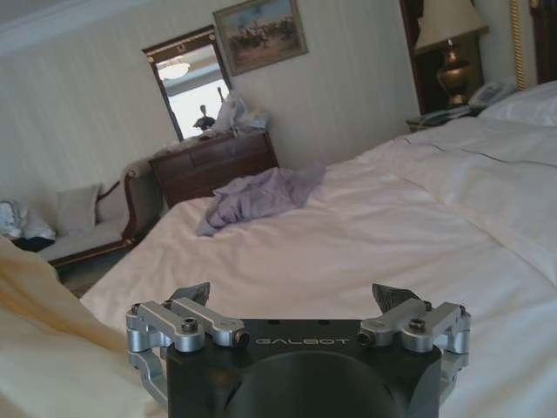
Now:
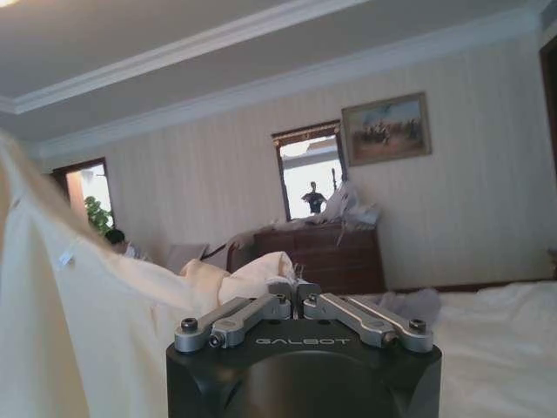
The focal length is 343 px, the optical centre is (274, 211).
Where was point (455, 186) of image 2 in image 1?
[332, 82]
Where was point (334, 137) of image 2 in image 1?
[211, 46]
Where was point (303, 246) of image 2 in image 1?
[200, 162]
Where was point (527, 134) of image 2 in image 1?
[385, 23]
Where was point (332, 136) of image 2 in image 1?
[208, 46]
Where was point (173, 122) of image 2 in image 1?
[15, 47]
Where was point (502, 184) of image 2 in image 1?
[370, 73]
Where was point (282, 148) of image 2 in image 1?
[158, 66]
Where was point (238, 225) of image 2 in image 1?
[130, 157]
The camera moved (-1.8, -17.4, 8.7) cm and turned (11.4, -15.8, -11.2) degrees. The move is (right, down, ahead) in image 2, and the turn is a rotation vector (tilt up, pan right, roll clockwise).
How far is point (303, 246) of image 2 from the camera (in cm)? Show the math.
Same point in image 1: (200, 162)
Lens distortion: small
With the camera's turn undone = (200, 162) rotated by (-11.4, 15.8, 11.2) degrees = (300, 227)
Parallax in y = 227 - 246 = -19 px
Pixels from centre = 227 - 211 = 16 px
Depth = (focal length * move down - pixels from centre * move ahead) / parallax = (343 * (-17.4) - 16 * 8.7) / (-19) = (-5968.2 - 139.2) / (-19) = -6107.4 / (-19) = 321.4 cm
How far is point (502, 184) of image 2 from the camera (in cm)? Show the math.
Same point in image 1: (370, 73)
Lens distortion: small
With the camera's turn undone = (370, 73) rotated by (-11.4, 15.8, 11.2) degrees = (496, 166)
Parallax in y = 166 - 184 = -18 px
Pixels from centre = 166 - 211 = -45 px
Depth = (focal length * move down - pixels from centre * move ahead) / parallax = (343 * (-17.4) - (-45) * 8.7) / (-18) = (-5968.2 - (-391.5)) / (-18) = -5576.7 / (-18) = 309.8 cm
